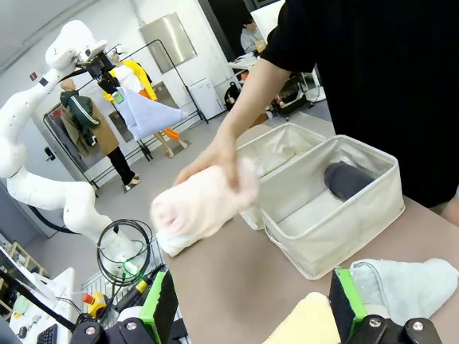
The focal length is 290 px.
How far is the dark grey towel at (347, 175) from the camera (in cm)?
71.4
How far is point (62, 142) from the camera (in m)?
3.58
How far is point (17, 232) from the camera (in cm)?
353.4
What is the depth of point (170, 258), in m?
0.81
